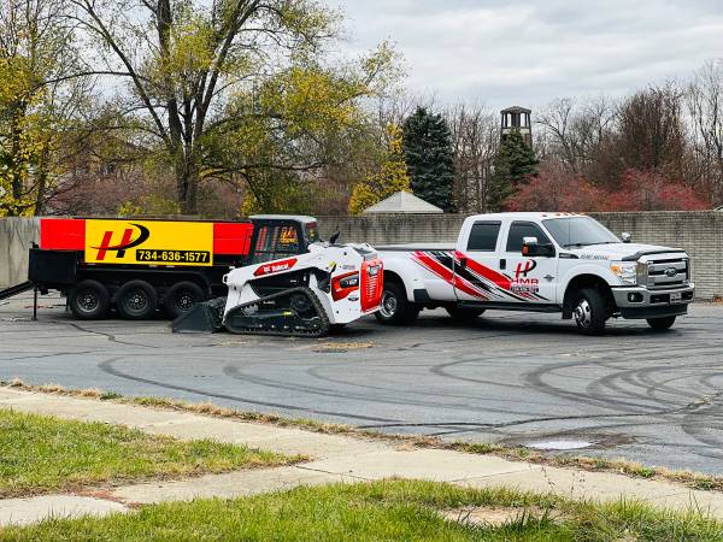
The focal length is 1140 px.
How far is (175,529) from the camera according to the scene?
6.73 m

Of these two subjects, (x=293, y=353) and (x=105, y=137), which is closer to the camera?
(x=293, y=353)

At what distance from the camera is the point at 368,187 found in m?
54.4

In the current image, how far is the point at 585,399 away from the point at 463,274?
936 centimetres

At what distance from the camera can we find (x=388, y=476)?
874 centimetres

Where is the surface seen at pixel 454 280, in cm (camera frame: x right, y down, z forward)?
(185, 18, 2259)

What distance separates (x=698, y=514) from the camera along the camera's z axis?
23.3 ft

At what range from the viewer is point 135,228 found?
982 inches

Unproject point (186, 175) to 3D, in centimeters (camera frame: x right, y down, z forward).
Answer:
(-573, -313, 3734)

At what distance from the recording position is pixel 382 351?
63.3ft

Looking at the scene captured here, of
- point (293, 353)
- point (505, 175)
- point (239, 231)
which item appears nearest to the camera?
point (293, 353)

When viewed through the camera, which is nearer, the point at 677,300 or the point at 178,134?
the point at 677,300

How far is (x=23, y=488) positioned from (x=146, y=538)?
6.83 ft

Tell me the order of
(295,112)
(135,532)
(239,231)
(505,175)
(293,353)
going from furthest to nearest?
(505,175)
(295,112)
(239,231)
(293,353)
(135,532)

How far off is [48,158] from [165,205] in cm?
482

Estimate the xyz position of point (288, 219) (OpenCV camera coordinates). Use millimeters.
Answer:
(-1400, -983, 21922)

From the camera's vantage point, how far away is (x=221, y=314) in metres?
22.7

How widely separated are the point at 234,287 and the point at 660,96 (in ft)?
174

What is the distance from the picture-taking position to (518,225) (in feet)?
72.0

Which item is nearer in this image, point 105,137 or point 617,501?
point 617,501

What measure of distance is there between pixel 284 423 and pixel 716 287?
2093 centimetres

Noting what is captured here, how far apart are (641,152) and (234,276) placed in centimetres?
4798

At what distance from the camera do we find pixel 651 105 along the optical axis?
2670 inches
